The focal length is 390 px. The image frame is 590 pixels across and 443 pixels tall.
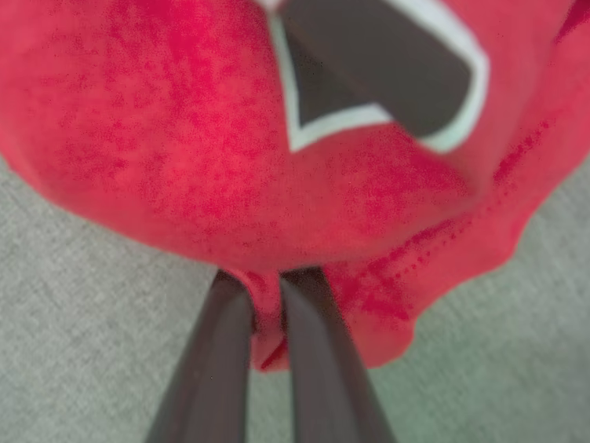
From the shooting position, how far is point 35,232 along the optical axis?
94mm

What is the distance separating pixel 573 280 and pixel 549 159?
40 millimetres

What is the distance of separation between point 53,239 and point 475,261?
0.105 meters

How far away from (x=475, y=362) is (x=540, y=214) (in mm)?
43

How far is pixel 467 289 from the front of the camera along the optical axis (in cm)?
10.5

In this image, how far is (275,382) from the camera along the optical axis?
0.105 metres

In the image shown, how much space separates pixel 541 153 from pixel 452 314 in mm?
46

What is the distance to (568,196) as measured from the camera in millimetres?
103

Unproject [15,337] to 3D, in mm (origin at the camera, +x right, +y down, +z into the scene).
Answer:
(-77, 32, 100)

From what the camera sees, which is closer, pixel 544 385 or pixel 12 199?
pixel 12 199

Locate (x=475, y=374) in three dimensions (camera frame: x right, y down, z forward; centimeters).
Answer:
(4.9, 4.2, 11.0)

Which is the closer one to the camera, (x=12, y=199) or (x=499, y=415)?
(x=12, y=199)

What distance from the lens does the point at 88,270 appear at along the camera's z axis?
0.097 m

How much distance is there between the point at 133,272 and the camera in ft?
0.320

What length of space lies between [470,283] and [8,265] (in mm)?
122

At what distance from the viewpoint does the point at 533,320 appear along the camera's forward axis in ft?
0.357

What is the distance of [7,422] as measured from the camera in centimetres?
10.7

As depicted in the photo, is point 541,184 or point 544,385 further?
point 544,385

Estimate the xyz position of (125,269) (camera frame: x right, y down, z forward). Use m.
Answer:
(-0.044, 0.013, 0.097)

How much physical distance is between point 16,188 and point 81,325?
0.130ft

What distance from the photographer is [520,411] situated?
11.4 cm
